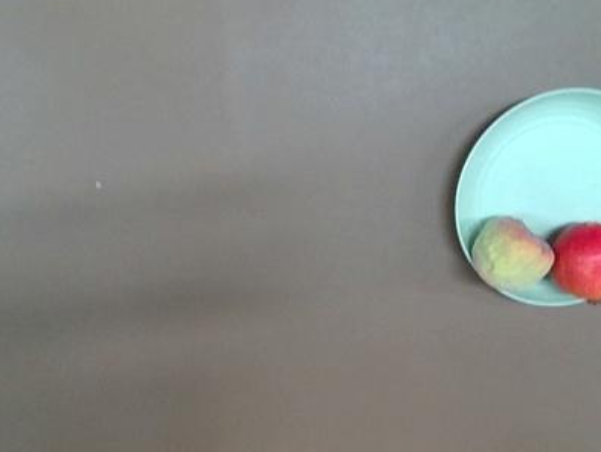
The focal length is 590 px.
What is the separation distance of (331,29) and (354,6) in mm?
31

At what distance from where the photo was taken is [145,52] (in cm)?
61.1

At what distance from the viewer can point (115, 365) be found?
680 millimetres

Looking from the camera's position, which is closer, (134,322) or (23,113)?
(23,113)

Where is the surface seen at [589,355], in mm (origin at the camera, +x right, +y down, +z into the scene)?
(334, 149, 672)

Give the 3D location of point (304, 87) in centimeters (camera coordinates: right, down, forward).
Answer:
(0.4, -14.0, 61.6)

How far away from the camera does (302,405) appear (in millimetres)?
687

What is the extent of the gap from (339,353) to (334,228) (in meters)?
0.147

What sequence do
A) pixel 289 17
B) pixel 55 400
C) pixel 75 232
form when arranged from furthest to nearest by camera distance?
pixel 55 400
pixel 75 232
pixel 289 17

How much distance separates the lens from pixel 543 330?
2.187ft

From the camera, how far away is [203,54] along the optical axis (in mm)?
611

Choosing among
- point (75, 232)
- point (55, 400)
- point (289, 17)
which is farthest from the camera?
point (55, 400)

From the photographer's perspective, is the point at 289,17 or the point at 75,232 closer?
the point at 289,17

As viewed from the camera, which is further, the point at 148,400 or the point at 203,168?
the point at 148,400

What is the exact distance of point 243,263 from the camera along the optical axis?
0.654 meters

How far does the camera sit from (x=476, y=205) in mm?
633

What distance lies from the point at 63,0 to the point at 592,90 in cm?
53.5

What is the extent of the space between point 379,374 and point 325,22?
38.9 cm

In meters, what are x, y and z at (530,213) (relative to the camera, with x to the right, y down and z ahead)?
(0.246, -0.013, 0.638)

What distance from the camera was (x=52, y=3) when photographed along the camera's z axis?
60.2 cm

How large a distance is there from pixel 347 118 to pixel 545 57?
20.7 cm

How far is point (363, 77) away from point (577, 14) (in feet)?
0.713

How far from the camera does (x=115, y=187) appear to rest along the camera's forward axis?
2.093ft
